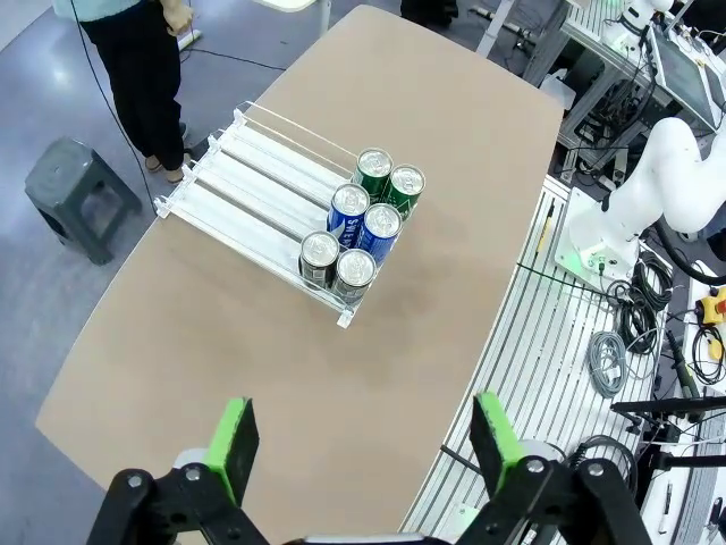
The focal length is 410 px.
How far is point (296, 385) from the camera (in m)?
0.597
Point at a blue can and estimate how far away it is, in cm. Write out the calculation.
Pixel: (352, 199)
Opposite edges: (331, 209), (363, 220)
Size in pixels = √((363 − 331)² + (220 − 209)²) = 34 px
Actual size ≈ 4.7 cm
Distance from the camera = focal length × actual size ÷ size in pixels = 410 × 4.7 ÷ 34 = 56.7 cm
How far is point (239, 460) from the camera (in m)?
0.117
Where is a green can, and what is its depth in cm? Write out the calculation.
Pixel: (406, 184)
Opposite edges: (389, 183), (418, 197)
Size in pixels = √((418 − 389)² + (197 − 183)²) = 32 px
Actual size ≈ 4.6 cm
Distance from the camera = focal length × actual size ÷ size in pixels = 410 × 4.6 ÷ 32 = 58.9 cm
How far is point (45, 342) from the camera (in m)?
1.289
